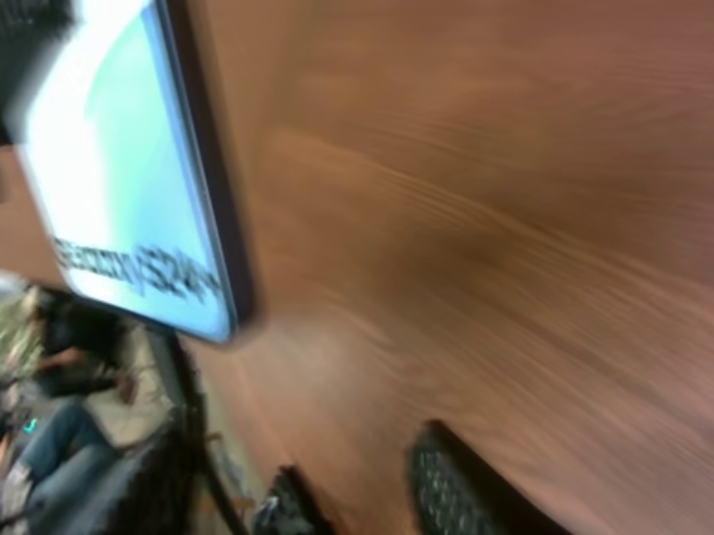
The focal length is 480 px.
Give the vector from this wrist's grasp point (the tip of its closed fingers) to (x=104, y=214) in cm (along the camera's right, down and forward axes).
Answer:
(-5.0, -4.7, 1.3)

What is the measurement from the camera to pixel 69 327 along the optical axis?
3.507m

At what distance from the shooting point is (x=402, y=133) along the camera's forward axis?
571 millimetres

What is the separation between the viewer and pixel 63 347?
340.6 cm

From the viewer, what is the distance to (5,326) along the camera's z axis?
3.286 metres

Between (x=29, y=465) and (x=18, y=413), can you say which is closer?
(x=29, y=465)

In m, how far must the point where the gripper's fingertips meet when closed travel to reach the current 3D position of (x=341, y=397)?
0.461

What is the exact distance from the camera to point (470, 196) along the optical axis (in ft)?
1.560

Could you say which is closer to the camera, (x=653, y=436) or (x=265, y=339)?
(x=653, y=436)

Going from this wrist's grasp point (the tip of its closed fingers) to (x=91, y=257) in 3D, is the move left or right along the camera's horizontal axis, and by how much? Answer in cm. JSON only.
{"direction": "left", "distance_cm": 6.0}

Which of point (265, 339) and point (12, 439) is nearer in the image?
point (265, 339)

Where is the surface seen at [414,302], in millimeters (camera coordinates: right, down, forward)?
(57, 35, 497)

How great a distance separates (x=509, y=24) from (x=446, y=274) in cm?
25.8

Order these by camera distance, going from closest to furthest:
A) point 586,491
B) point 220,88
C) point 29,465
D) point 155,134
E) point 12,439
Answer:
point 155,134
point 586,491
point 220,88
point 29,465
point 12,439

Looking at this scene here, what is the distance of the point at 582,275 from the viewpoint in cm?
38.1

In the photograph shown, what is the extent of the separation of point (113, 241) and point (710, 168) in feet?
1.223

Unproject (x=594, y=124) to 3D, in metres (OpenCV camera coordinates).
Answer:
(0.190, -0.116, 0.403)

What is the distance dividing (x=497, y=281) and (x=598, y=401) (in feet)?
0.409

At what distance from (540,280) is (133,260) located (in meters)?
0.360

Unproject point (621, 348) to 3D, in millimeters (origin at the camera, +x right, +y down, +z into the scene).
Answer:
(182, 56, 349)

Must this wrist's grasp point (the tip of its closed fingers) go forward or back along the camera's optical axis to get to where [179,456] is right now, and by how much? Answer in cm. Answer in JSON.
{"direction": "back", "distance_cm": 2.1}

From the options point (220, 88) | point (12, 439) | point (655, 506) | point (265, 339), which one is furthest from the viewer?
point (12, 439)

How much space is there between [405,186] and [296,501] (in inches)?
14.52

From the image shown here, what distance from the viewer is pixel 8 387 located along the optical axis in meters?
2.280

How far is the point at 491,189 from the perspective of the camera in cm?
46.0

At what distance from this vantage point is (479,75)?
1.656 feet

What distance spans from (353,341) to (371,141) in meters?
0.250
